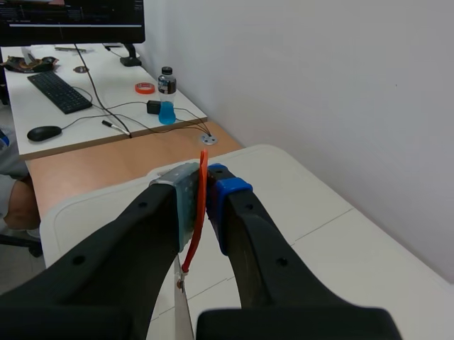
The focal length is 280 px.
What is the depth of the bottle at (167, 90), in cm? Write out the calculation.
Actual size ≈ 22.5 cm
Endpoints: (167, 66), (167, 124)
Size in the image = 124 − 66 = 58 px
Depth = focal length × actual size ÷ size in the image = 280 × 22.5 ÷ 58 = 108.6 cm
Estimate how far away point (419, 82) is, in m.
0.529
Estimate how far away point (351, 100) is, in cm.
65.4
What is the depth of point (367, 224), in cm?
55.5
